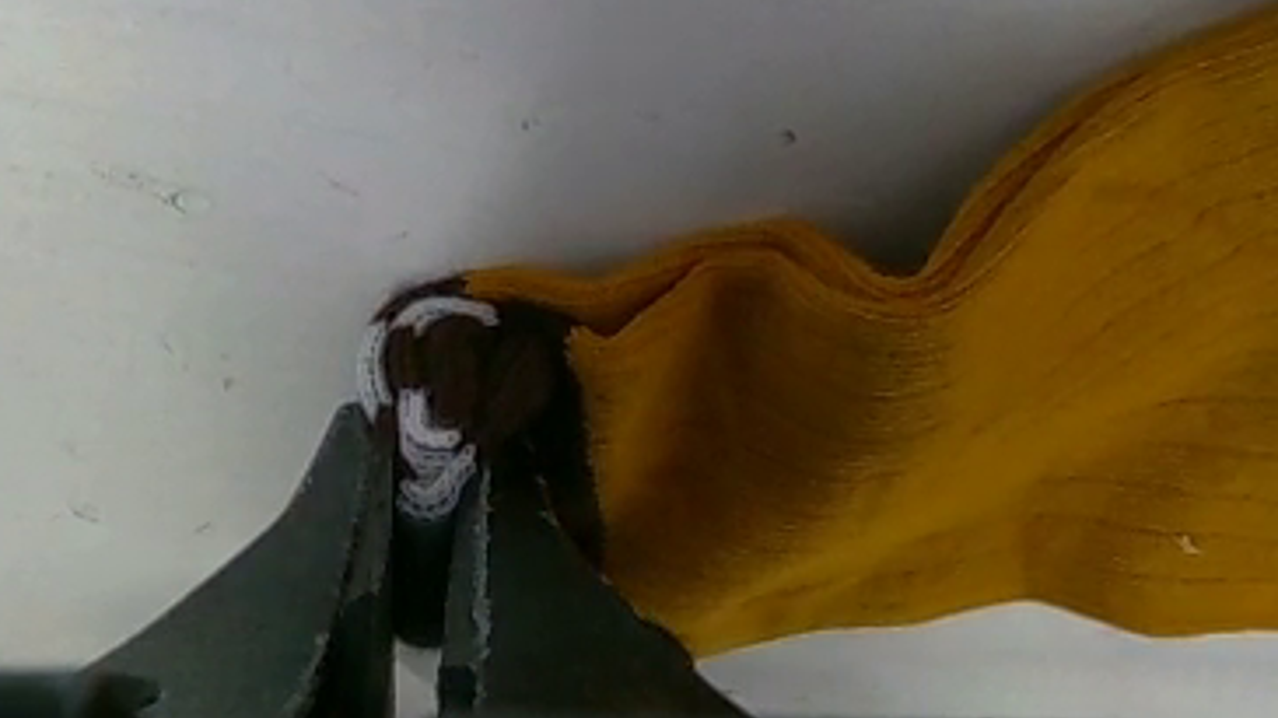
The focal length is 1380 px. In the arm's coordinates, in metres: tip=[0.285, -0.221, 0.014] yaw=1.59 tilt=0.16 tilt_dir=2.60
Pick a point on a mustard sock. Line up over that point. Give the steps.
Mustard sock: at (1265, 348)
Going straight down, the gripper lands at: (445, 392)
Offset right in the picture ~ 0.085 m
Offset up in the picture ~ 0.012 m
Picture right, in the arm's axes = (cos(yaw), sin(yaw)) = (cos(1.59), sin(1.59)) = (-0.019, 1.000)
Picture up, in the arm's axes = (-sin(yaw), cos(yaw)) = (-1.000, -0.019)
Move = offset right * picture right + offset up * picture up = 0.085 * (-0.019, 1.000) + 0.012 * (-1.000, -0.019) = (-0.014, 0.085) m
New position = tip + move = (0.285, -0.221) + (-0.014, 0.085) = (0.271, -0.136) m
Length of the move = sqrt((-0.014)**2 + 0.085**2) = 0.086 m
Lined up to begin with (within 0.02 m)? 0.086 >= 0.02, so no
